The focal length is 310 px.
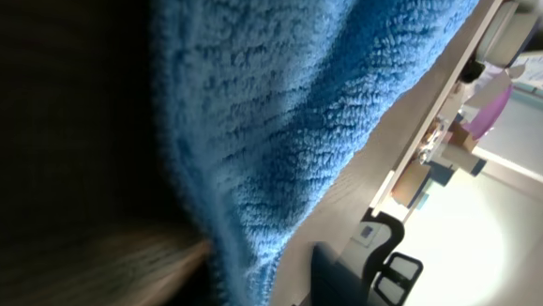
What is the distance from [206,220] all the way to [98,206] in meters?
0.028

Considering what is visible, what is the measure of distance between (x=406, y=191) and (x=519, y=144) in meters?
2.381

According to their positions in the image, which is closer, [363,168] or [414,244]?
[363,168]

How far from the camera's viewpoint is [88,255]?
6.1 cm

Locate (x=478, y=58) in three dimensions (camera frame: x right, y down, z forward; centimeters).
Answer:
(66.9, -30.4, 98.5)

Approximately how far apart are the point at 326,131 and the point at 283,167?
0.67 inches

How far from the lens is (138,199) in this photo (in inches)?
2.57

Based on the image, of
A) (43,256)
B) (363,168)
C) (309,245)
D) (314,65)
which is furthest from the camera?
(363,168)

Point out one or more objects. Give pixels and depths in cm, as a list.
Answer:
- cloth (289, 100): 8.7 cm

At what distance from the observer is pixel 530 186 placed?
8.939ft

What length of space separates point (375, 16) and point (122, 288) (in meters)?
0.101

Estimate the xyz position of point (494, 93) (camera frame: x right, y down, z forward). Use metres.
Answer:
(0.722, -0.193, 0.990)

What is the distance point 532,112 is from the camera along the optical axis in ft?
8.548

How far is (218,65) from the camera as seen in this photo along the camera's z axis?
61mm

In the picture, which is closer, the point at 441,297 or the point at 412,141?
the point at 412,141

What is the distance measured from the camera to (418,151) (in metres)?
1.040

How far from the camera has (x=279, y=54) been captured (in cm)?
7.3

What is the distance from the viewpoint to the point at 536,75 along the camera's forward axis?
136.1 cm
